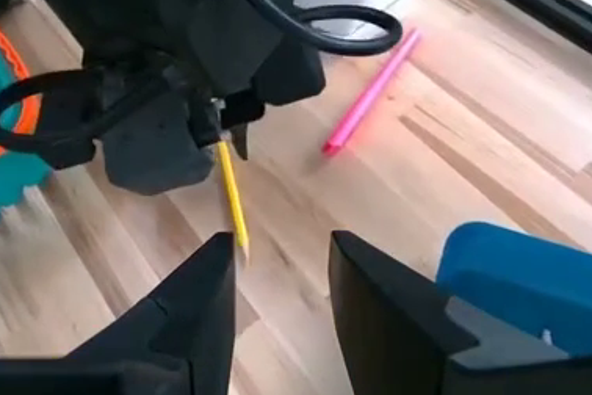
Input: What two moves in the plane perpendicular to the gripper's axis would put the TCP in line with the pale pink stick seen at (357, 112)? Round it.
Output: To center the pale pink stick seen at (357, 112) on the tool axis, the gripper moves 8 cm to the right and 5 cm down.
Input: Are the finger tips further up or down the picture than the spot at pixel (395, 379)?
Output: In the picture, the finger tips appear further up.
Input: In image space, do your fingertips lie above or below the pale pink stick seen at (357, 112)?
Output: The fingertips appear below the pale pink stick seen at (357, 112) in the picture.
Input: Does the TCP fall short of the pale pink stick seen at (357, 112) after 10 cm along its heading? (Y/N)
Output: Y
